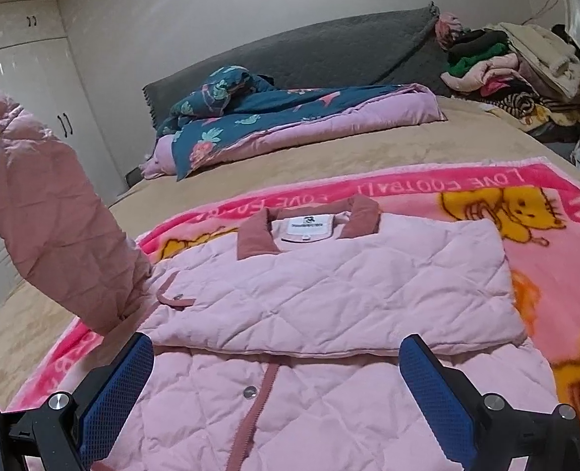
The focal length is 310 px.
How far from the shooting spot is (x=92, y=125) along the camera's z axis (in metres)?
2.331

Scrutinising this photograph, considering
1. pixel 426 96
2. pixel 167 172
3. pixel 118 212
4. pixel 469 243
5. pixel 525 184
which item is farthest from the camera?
pixel 167 172

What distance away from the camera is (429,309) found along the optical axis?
260 mm

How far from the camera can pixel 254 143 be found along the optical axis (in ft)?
4.051

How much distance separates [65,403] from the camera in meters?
0.056

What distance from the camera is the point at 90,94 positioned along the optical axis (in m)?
2.242

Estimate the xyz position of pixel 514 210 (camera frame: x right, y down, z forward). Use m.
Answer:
(0.390, -0.050, 0.422)

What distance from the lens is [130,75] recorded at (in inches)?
83.50

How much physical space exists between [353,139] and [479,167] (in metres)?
0.589

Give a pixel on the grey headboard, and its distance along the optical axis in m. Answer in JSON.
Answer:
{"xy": [319, 52], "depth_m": 1.723}

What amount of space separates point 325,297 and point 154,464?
23.7 centimetres

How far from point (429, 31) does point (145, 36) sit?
7.081 ft

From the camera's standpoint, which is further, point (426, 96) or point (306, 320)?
point (426, 96)

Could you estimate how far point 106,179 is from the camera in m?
2.501

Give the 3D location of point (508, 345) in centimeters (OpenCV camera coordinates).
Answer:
(19.9, 9.5, 20.9)

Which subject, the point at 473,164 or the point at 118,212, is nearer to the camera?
the point at 473,164

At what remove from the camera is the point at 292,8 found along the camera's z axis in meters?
1.724

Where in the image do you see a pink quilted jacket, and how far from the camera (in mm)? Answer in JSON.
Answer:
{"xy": [328, 304], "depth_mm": 292}

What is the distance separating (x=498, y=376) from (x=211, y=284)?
0.351 m
